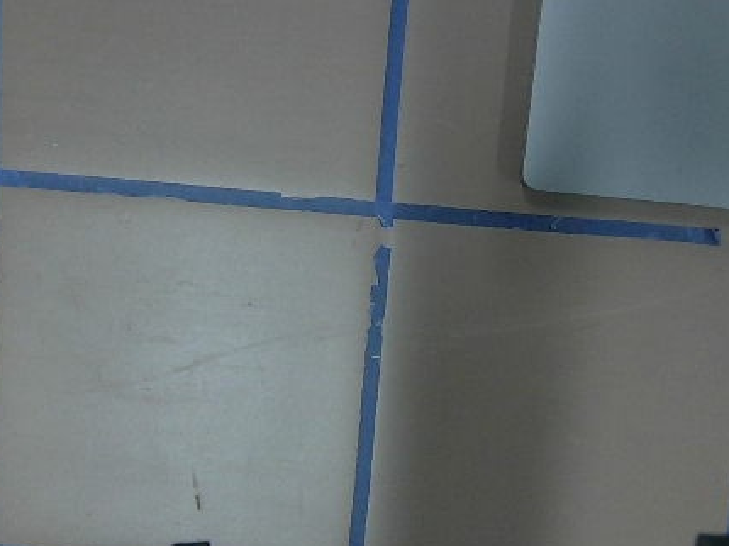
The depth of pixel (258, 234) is 48 cm.
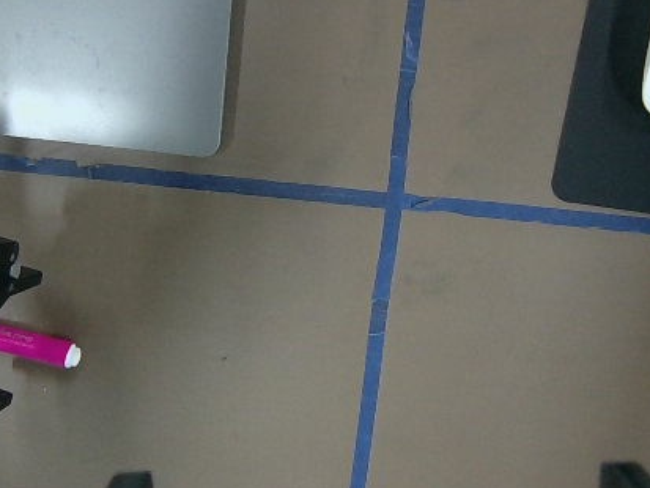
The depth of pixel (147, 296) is 45 cm.
